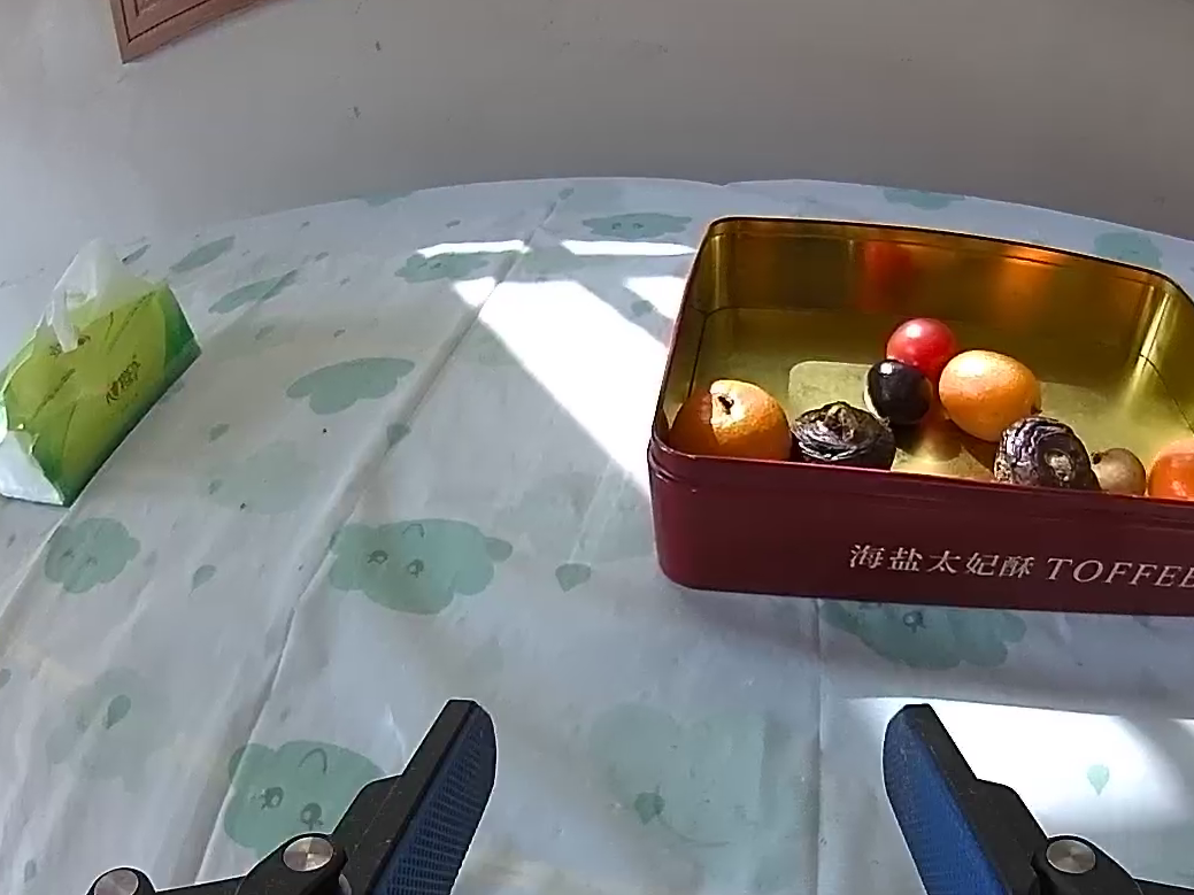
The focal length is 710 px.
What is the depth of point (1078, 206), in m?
0.540
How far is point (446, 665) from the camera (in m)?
0.200
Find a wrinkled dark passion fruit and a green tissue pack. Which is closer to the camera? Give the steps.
Wrinkled dark passion fruit: at (832, 436), depth ≈ 23.1 cm
Green tissue pack: at (110, 341), depth ≈ 27.6 cm
Depths: 23.1 < 27.6
Closer to the camera: wrinkled dark passion fruit
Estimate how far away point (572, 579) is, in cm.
22.3
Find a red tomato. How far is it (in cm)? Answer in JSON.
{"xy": [922, 341], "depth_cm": 27.2}
